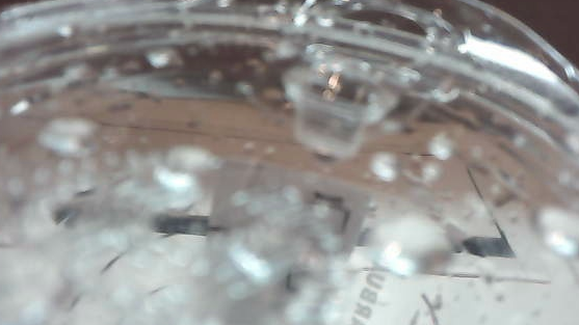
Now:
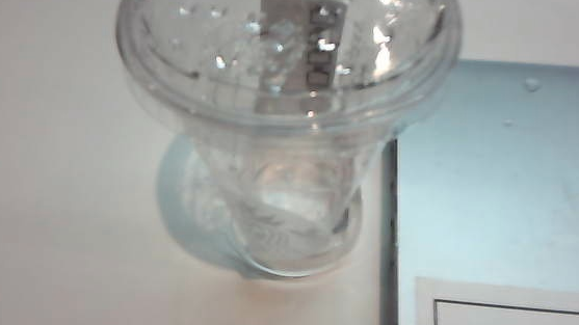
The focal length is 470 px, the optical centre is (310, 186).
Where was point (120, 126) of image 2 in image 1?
out of view
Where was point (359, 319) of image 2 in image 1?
out of view
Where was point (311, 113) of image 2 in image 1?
moved
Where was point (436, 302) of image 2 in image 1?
out of view
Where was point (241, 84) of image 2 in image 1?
moved
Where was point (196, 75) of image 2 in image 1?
moved
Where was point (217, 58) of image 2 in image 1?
moved
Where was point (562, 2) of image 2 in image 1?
out of view
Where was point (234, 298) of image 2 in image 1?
out of view
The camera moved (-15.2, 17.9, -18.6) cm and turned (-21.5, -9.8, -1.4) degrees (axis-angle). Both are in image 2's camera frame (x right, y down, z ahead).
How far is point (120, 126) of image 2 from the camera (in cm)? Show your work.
Same point in image 1: out of view, so can't triangulate
Depth by eye ≈ 26.1 cm
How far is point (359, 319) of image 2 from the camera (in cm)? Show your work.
Same point in image 1: out of view, so can't triangulate
Depth by eye ≈ 20.3 cm
